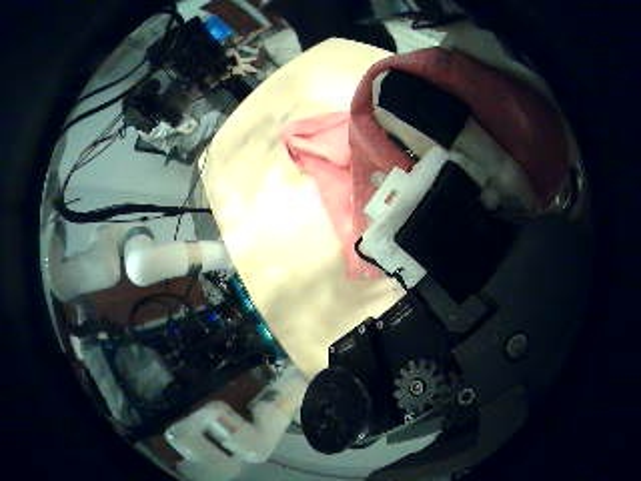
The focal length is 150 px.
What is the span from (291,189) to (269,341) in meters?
0.464

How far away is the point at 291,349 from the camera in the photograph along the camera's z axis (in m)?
0.328

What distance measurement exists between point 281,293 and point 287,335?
0.376 feet

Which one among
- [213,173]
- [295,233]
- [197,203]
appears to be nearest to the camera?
[295,233]

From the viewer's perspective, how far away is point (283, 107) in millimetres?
338

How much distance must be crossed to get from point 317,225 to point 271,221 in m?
0.116

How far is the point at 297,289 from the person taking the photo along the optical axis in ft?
1.049

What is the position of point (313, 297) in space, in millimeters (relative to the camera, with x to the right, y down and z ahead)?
(-5, 129, 306)

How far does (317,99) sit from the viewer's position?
29.9 cm

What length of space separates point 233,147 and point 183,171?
7.357 feet

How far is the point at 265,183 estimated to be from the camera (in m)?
0.353

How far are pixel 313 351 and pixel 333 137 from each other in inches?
18.65

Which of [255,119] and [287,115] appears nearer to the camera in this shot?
[287,115]

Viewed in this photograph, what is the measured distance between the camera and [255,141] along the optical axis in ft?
1.217

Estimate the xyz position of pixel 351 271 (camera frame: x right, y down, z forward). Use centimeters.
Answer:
(6.7, 6.6, 27.5)

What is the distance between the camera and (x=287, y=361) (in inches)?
14.82

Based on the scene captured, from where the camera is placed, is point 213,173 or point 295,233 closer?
point 295,233

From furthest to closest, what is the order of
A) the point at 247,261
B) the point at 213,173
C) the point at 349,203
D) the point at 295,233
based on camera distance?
the point at 213,173
the point at 247,261
the point at 295,233
the point at 349,203

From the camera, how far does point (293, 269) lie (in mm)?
323

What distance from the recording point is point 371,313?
26.1 cm

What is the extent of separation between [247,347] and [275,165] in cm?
61.9

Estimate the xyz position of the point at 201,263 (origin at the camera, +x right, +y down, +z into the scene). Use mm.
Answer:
(-311, 74, 346)
